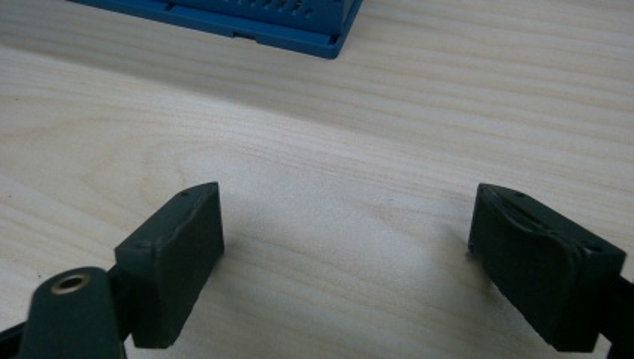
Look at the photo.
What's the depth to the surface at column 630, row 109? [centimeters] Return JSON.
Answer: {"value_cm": 13.2}
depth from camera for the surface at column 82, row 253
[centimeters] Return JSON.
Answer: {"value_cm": 10.4}
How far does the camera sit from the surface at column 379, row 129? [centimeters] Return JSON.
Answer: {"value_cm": 12.8}
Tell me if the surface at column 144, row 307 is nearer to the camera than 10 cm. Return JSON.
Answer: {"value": true}
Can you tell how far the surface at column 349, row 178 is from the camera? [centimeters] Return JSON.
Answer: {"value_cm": 11.7}
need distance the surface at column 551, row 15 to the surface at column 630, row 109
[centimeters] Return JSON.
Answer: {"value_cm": 6.3}
